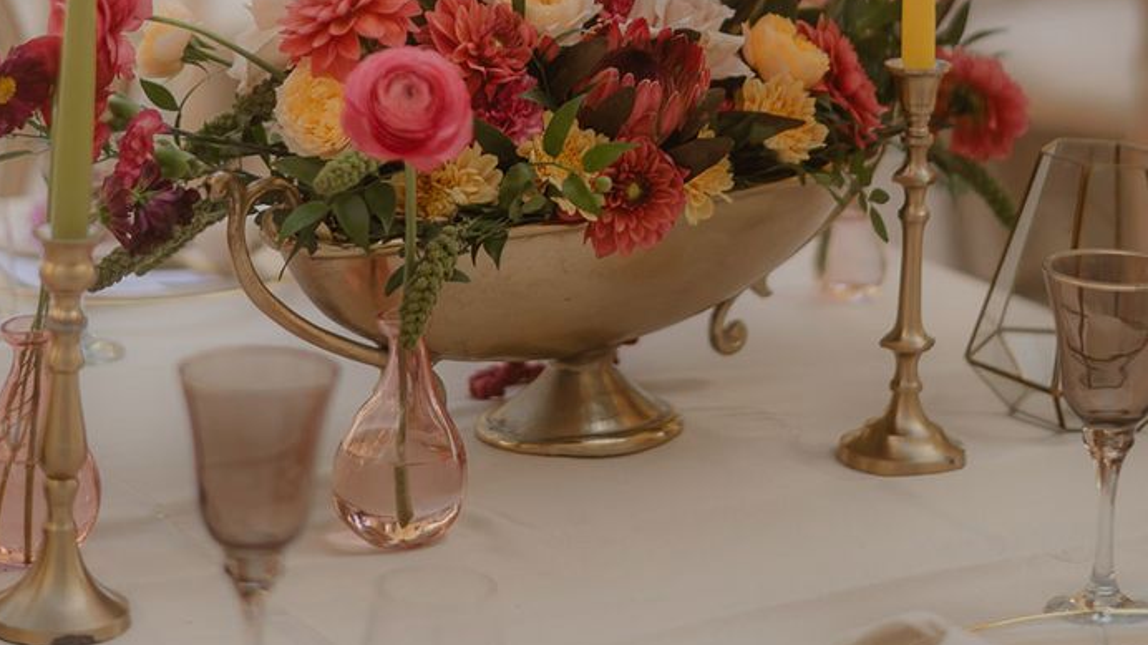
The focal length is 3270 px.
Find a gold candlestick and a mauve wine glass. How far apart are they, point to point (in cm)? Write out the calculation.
Gold candlestick: at (908, 335), depth ≈ 189.8 cm
Mauve wine glass: at (256, 458), depth ≈ 147.1 cm
Difference in the image plane ≈ 34.6 cm
Depth difference = 189.8 - 147.1 = 42.7 cm
Distance = sqrt(difference in the image plane^2 + depth difference^2) = sqrt(34.6^2 + 42.7^2) = 55.0 cm
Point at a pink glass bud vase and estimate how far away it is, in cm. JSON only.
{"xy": [15, 460], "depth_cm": 169.6}
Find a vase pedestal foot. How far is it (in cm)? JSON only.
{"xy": [581, 413], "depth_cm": 190.7}
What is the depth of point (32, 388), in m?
1.696
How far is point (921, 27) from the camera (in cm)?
185.7
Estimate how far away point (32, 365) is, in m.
1.699
